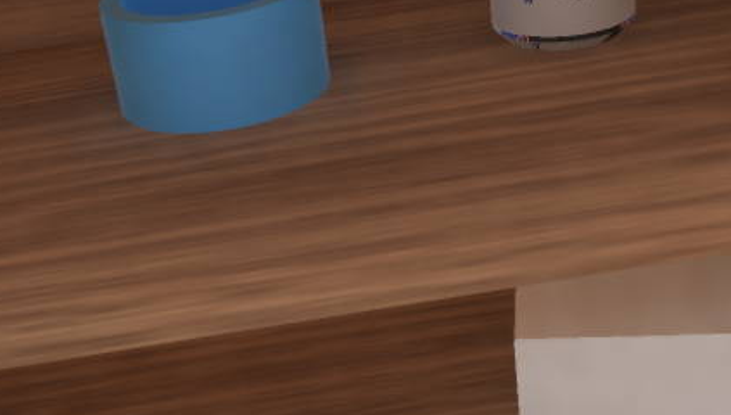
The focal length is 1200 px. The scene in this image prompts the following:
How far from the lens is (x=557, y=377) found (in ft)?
1.613

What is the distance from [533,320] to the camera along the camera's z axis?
497 millimetres

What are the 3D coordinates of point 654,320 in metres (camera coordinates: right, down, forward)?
(0.117, 0.046, 0.487)

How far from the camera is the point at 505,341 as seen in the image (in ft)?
2.168

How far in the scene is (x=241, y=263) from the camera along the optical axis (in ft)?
1.276

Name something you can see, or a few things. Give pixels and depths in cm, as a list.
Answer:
- box (640,396): 49.1 cm

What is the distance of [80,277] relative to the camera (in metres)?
0.393

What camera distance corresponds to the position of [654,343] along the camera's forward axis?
0.478 metres

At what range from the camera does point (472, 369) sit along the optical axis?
641mm

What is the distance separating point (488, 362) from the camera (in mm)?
645
